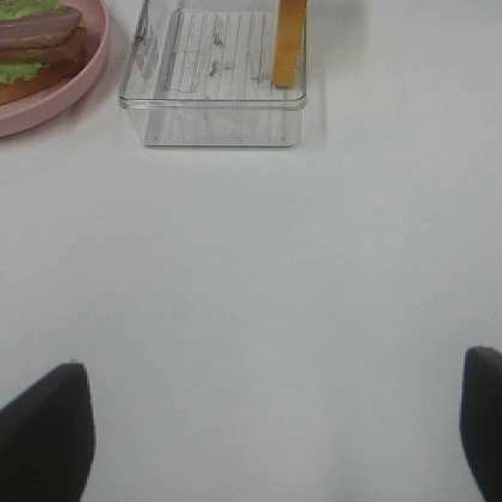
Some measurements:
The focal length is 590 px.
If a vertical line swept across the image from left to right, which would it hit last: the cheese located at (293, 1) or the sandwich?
The cheese.
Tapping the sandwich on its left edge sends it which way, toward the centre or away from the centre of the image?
Toward the centre.
